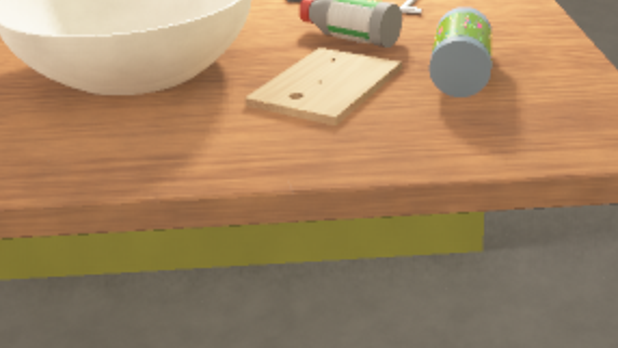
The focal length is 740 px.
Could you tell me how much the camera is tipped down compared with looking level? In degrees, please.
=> 31
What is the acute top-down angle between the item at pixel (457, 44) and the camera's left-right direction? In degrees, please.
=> 77
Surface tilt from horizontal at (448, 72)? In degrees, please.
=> 90
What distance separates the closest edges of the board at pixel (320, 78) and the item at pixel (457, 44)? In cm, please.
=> 3.8
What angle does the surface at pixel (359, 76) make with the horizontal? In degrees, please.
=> 1
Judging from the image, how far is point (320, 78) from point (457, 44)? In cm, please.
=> 14.5
